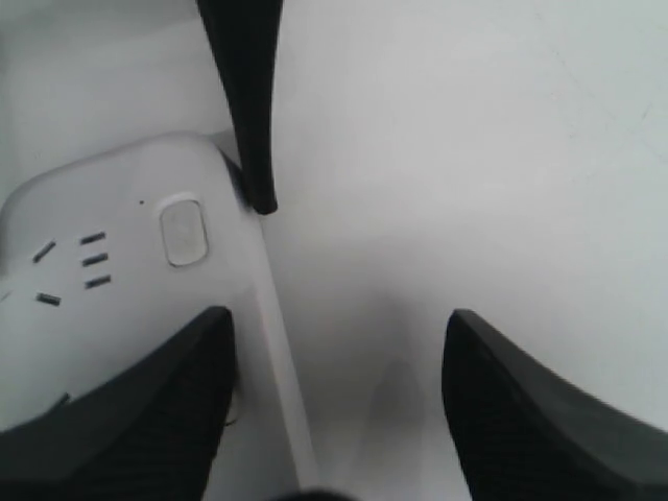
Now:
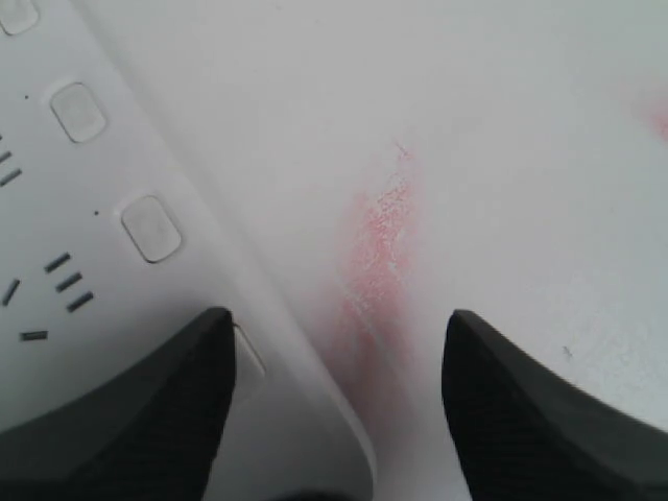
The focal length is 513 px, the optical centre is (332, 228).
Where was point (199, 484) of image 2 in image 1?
on the gripper
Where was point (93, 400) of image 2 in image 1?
on the gripper
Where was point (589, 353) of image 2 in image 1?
out of view
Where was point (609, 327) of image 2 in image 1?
out of view
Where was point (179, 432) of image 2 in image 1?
on the gripper
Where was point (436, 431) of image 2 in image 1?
out of view
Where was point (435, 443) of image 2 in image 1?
out of view
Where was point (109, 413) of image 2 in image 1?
on the gripper
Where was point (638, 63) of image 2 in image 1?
out of view
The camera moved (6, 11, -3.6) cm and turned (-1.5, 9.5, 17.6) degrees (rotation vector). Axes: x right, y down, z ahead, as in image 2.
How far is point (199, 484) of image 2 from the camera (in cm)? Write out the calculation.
Match in image 1: it moves with the camera, so can't triangulate
Estimated depth ≈ 9.7 cm
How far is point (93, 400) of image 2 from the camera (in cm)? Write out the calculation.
Match in image 1: it moves with the camera, so can't triangulate
Estimated depth ≈ 7.6 cm
